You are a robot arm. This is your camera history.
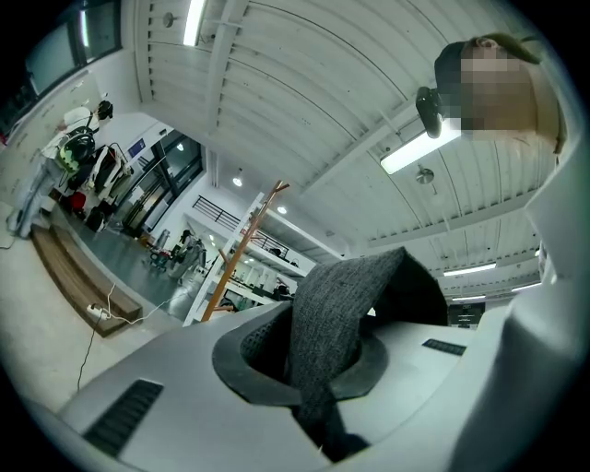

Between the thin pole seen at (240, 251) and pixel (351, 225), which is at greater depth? Pixel (351, 225) is further.
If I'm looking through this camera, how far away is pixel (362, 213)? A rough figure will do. Roughly 2.4m from the viewpoint.
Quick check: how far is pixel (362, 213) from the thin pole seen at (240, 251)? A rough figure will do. Straight line: 2.3m.
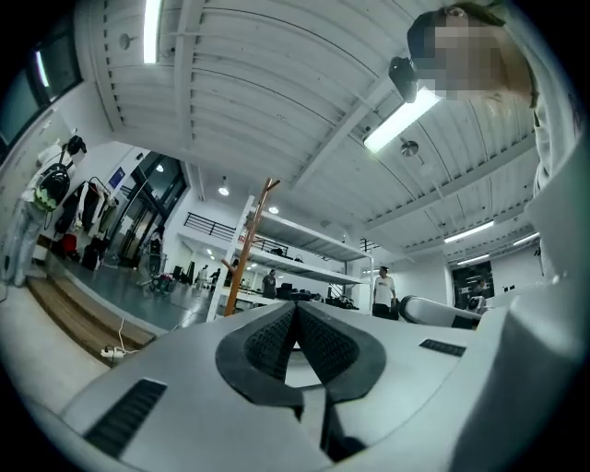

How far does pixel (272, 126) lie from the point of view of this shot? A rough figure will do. It's roughly 1.5m from the lens.
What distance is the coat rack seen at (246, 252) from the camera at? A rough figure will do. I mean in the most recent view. About 0.6m.
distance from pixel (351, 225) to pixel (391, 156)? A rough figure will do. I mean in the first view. Just about 1.8m.
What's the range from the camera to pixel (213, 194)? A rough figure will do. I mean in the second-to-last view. The depth is 6.4m.
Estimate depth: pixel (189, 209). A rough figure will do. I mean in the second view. About 5.9m from the camera.
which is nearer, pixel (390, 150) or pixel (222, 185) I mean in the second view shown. Pixel (390, 150), I think.
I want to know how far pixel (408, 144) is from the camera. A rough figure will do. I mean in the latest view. I'd say 1.1m.
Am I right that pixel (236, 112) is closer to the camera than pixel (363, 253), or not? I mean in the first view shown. yep
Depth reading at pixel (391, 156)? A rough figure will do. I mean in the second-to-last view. Somewhere near 1.1m.
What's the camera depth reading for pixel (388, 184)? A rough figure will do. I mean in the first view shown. Around 1.7m.
